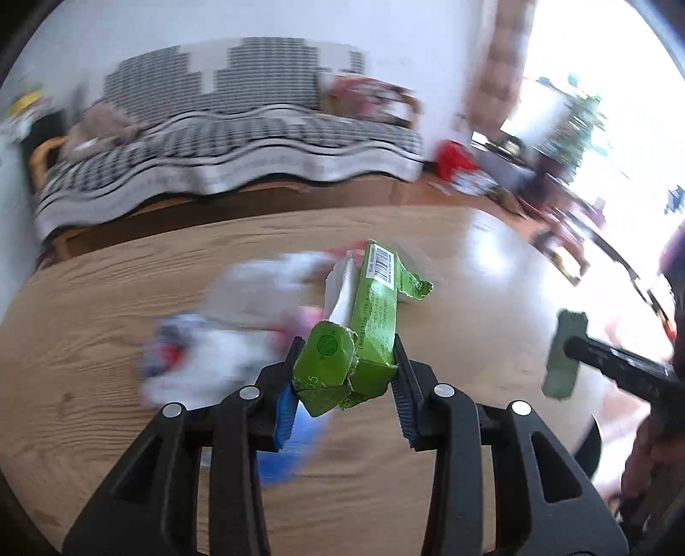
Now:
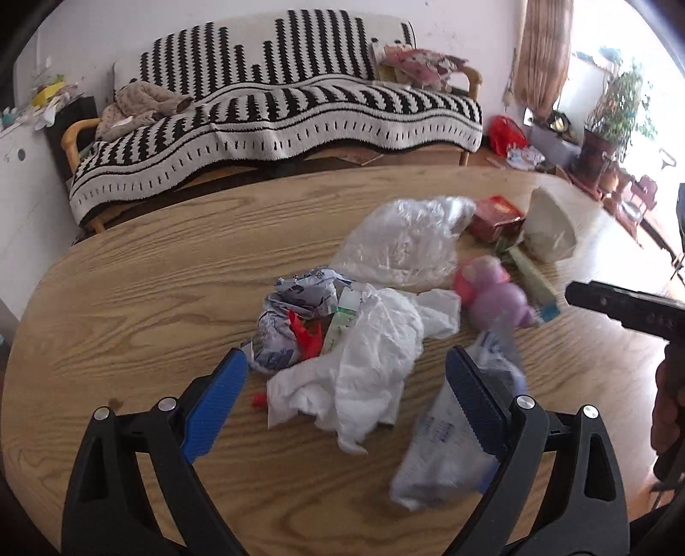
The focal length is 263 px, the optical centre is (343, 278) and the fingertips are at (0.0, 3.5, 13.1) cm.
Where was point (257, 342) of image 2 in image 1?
[145, 359]
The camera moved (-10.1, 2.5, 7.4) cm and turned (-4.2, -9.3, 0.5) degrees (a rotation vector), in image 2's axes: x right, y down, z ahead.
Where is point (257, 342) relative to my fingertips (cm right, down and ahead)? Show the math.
In image 1: (145, 359)
Lens distortion: too large to triangulate
Depth: about 15.1 cm
Right of the camera: about -5.2 cm
Down from the camera: about 3.9 cm
From the fingertips = (right, down, depth) - fingertips = (-5.2, 3.9, 15.1) - (0.0, 3.5, 13.1) = (-5.2, 0.4, 2.0) cm
Between the fingers? no
